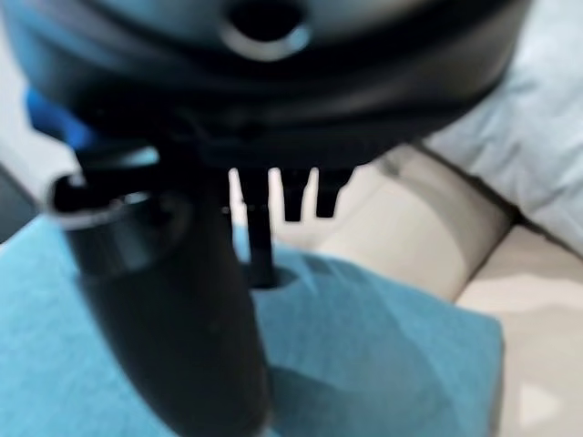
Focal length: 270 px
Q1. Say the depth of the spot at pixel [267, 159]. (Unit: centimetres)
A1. Maybe 6.2 cm.

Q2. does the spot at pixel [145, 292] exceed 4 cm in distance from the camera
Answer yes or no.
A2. Yes.

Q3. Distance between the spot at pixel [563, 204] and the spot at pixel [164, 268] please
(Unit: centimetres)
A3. 28.6 cm or so.

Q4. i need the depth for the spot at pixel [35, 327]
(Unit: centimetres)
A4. Roughly 12.2 cm.

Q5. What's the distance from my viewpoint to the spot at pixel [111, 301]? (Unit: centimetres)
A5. About 6.1 cm from the camera.

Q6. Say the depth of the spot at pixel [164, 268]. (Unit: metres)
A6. I'd estimate 0.060 m.

